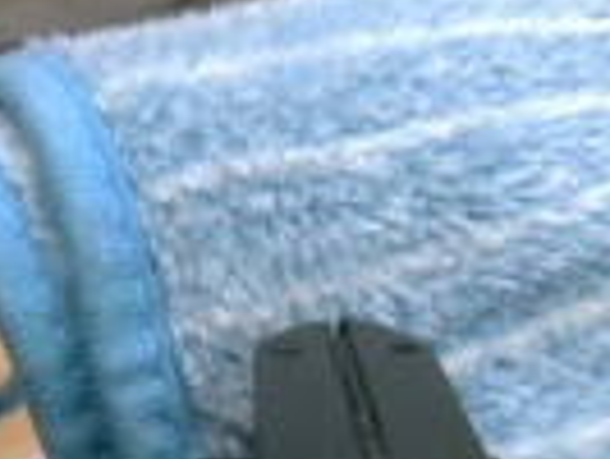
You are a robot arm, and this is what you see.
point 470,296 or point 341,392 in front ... point 341,392
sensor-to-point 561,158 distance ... 13.0 centimetres
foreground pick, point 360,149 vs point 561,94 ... point 360,149
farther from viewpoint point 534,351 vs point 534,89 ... point 534,89
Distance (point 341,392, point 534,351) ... 3.2 centimetres
